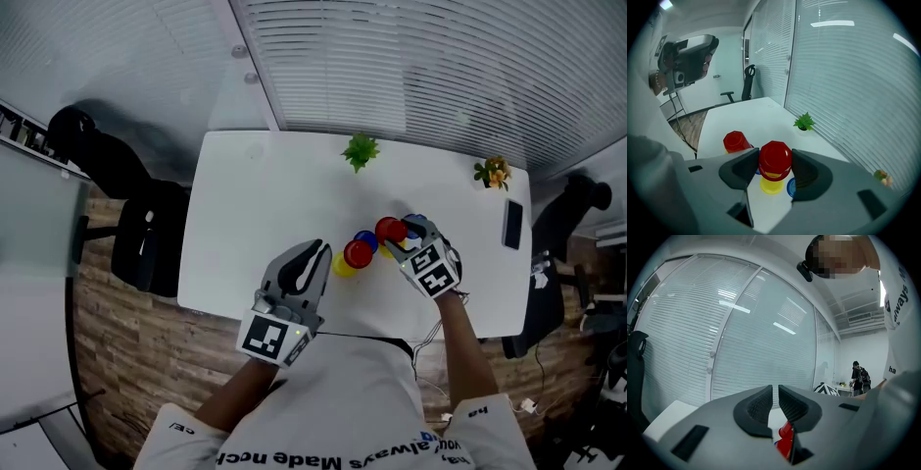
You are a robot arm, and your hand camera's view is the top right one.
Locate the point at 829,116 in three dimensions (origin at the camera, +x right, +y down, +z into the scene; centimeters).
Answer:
(27.4, 0.0, 29.7)

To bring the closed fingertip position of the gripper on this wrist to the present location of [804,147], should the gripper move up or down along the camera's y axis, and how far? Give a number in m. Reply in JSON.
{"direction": "down", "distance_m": 0.084}

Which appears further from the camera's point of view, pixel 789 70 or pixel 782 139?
pixel 789 70

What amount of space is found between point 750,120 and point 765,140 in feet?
0.545

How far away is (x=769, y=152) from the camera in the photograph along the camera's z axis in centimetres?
8.3

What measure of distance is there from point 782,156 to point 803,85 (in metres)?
0.415

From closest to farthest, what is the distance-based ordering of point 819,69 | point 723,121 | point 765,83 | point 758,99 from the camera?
point 819,69, point 723,121, point 758,99, point 765,83

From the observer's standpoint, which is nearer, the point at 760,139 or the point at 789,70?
the point at 760,139

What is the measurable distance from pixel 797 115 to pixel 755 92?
95.5 centimetres

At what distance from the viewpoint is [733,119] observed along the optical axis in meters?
0.400

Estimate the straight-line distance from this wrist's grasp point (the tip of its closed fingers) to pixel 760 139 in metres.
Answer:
0.214

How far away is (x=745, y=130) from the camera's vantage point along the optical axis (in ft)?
1.119

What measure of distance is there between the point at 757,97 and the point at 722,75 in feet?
4.904

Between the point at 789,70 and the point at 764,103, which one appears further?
the point at 764,103

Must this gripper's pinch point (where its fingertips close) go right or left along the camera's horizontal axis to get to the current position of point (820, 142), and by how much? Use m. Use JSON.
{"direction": "right", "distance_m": 0.238}

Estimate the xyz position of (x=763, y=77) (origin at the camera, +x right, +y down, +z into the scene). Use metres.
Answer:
(-0.142, -0.481, 0.783)

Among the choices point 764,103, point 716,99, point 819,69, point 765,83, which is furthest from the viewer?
point 716,99

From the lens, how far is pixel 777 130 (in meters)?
0.360

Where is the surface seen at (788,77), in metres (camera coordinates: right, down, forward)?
(0.092, -0.270, 0.428)

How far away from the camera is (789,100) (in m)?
0.517

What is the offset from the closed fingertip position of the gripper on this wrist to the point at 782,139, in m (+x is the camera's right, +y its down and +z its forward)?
(0.043, 0.054, 0.206)

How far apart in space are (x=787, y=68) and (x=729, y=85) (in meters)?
2.068

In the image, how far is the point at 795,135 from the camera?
33.8cm

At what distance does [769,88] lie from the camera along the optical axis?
0.719 m

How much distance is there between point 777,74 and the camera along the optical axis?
0.544 metres

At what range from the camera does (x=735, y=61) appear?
4.913 ft

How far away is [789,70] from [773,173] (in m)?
0.509
